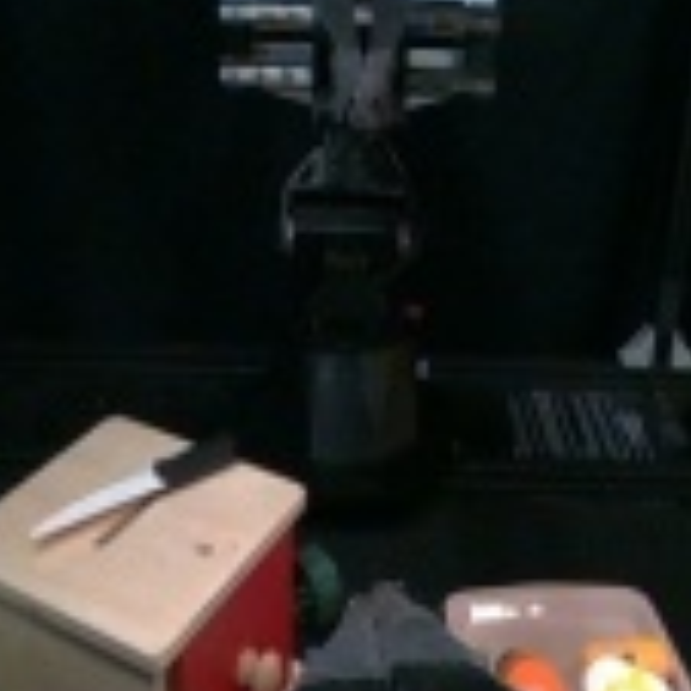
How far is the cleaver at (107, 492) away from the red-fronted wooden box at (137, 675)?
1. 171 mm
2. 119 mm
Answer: 2
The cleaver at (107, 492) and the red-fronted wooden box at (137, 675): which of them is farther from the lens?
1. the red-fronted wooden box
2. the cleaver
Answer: 2
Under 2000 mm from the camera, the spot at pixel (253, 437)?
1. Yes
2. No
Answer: 1
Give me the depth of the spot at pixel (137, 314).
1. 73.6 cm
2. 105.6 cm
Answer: 2
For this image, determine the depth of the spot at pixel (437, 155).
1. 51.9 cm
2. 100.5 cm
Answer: 2
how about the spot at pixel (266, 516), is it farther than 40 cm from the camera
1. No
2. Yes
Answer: 2
